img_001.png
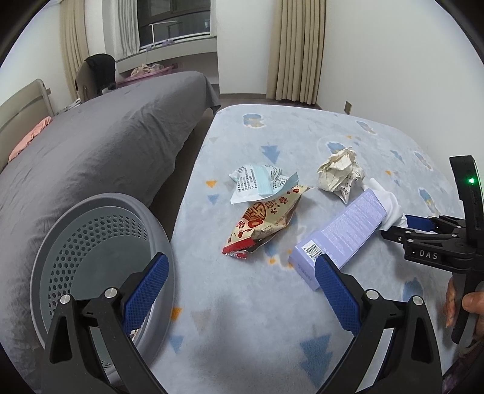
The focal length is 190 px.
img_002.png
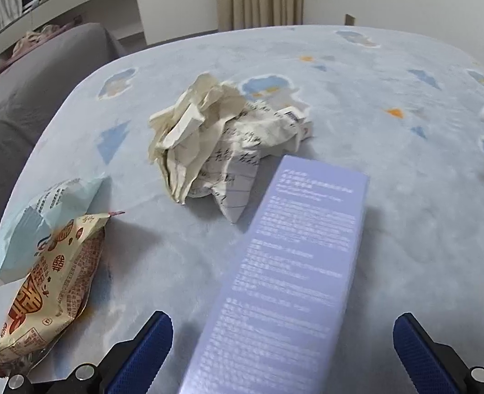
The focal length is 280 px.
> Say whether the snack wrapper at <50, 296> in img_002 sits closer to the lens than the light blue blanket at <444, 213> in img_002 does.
yes
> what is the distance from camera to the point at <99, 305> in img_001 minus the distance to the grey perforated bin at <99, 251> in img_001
-8.5 inches
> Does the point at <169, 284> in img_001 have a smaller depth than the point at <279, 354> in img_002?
no
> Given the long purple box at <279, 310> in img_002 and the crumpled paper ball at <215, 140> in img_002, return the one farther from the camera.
the crumpled paper ball
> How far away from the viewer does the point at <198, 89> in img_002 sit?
5.1 inches
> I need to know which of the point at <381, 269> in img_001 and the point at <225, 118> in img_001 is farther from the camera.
the point at <225, 118> in img_001
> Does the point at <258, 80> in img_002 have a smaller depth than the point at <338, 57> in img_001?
yes
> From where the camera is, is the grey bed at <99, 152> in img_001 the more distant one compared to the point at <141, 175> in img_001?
no
